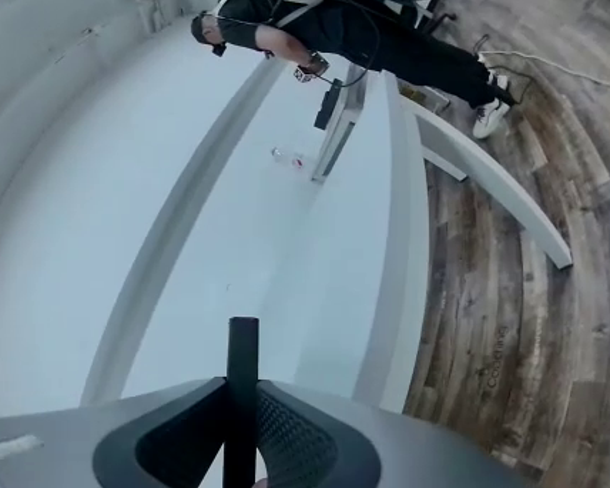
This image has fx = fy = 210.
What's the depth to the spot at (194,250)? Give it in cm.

Approx. 98.9 centimetres.

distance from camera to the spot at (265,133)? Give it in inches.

Approx. 53.4 inches.

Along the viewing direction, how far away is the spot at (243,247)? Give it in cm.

Approx. 104.8 centimetres.

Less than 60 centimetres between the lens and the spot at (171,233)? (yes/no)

No.

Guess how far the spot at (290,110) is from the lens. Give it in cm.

Approx. 148.8 centimetres.

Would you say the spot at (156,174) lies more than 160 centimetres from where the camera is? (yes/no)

No.

